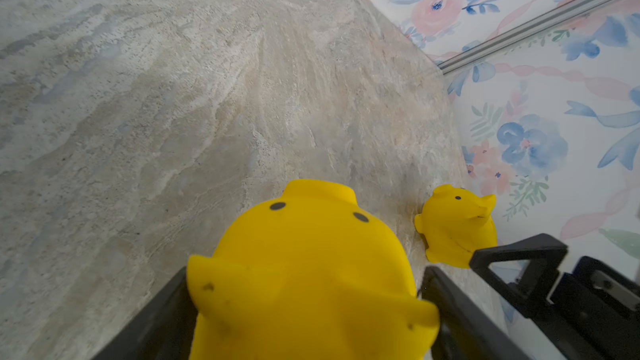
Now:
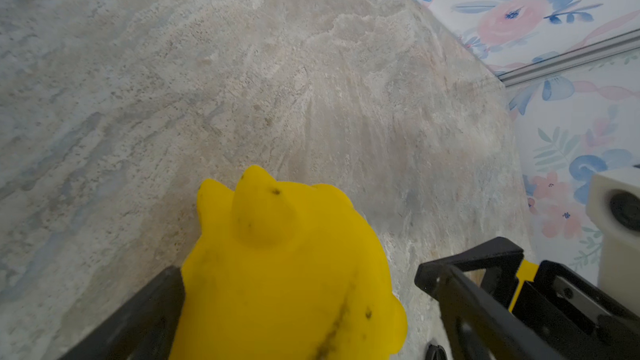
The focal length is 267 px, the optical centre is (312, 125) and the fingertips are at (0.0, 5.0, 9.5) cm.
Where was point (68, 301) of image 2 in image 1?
[82, 115]
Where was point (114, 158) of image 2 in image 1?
[112, 36]
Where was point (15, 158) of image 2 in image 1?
[45, 18]
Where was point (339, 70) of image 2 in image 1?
[287, 22]
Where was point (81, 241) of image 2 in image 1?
[89, 81]
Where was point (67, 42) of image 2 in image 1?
out of view
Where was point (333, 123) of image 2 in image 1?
[282, 58]
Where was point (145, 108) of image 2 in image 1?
[134, 10]
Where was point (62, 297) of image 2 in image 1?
[77, 112]
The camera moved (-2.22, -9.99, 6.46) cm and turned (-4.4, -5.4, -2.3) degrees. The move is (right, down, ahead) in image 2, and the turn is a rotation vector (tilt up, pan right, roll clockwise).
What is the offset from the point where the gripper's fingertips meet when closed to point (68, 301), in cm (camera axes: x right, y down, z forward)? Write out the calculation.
In image 1: (82, 115)
Lens distortion: small
Without the rotation = (82, 115) rotated by (4.4, 5.4, 2.3) degrees = (122, 88)
Disparity in y = 88 − 301 = -213 px
Pixels from centre = 88 − 125 = -37 px
Depth = (focal length × move down − pixels from centre × move ahead) / disparity = (267 × (-9.99) − (-37) × 6.46) / (-213) = (-2667.33 − (-239.02)) / (-213) = -2428.31 / (-213) = 11.4 cm
Right of the camera ≈ -10.4 cm
Down from the camera ≈ 7.0 cm
From the fingertips = (right, down, depth) − fingertips = (-10.4, 7.0, 11.4) − (0.0, 5.0, 9.5) = (-10.4, 2.0, 1.9) cm
Between the fingers? no
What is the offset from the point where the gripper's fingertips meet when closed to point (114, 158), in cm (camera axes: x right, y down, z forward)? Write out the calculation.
In image 1: (112, 36)
Lens distortion: small
Without the rotation = (112, 36) rotated by (4.4, 5.4, 2.3) degrees = (148, 12)
Disparity in y = 12 − 158 = -146 px
Pixels from centre = 12 − 125 = -113 px
Depth = (focal length × move down − pixels from centre × move ahead) / disparity = (267 × (-9.99) − (-113) × 6.46) / (-146) = (-2667.33 − (-729.98)) / (-146) = -1937.35 / (-146) = 13.3 cm
Right of the camera = (x − centre x) × depth / focal length = (114 − 312) × 13.3 / 267 = -9.9 cm
Down from the camera = (y − centre y) × depth / focal length = (158 − 125) × 13.3 / 267 = 1.6 cm
From the fingertips = (right, down, depth) − fingertips = (-9.9, 1.6, 13.3) − (0.0, 5.0, 9.5) = (-9.9, -3.4, 3.8) cm
Between the fingers? no
